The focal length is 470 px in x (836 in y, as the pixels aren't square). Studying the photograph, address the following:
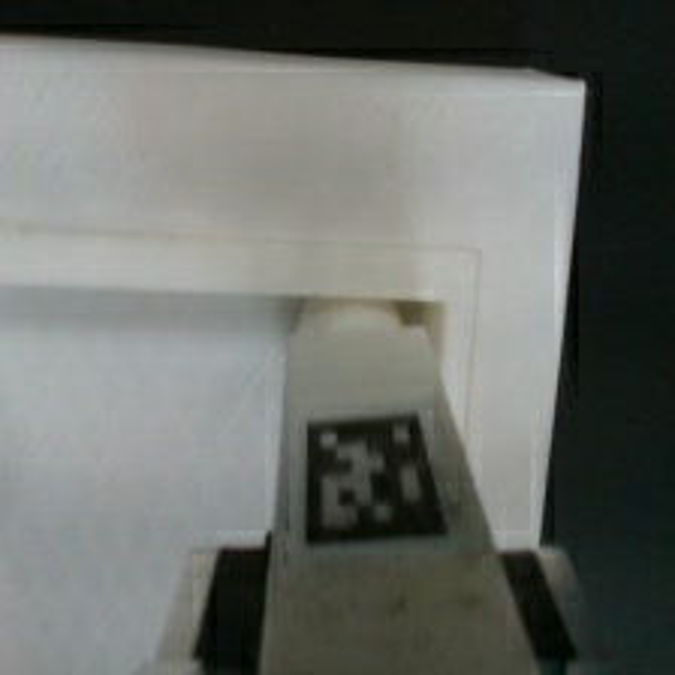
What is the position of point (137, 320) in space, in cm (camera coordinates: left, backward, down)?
(5.6, -12.9, -0.2)

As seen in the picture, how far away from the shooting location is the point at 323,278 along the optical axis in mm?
104

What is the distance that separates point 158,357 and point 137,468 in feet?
0.069

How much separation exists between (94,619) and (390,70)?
0.127 m

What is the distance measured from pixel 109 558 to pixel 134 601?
0.010 m

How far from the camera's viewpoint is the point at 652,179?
0.132 metres

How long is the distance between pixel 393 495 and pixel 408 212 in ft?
0.143

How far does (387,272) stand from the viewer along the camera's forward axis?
0.105m

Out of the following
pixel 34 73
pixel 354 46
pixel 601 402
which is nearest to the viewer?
pixel 34 73

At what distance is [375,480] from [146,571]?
0.331ft

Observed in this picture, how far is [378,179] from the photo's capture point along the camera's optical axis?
10.1cm

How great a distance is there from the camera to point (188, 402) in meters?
0.135

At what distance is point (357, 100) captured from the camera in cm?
9.7

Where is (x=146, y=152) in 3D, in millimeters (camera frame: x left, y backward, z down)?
(40, -97, -21)

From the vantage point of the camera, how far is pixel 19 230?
0.323ft

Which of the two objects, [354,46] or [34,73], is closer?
[34,73]

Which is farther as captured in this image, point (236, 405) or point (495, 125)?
point (236, 405)

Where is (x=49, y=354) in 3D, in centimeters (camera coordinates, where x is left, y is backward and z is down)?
(7.9, -13.0, 0.3)

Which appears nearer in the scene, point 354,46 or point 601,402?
point 354,46

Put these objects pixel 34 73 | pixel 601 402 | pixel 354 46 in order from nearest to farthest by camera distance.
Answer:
pixel 34 73 → pixel 354 46 → pixel 601 402

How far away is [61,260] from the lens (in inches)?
3.93

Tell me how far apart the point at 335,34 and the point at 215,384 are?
6.3 cm

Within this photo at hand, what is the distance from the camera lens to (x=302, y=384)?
0.285ft
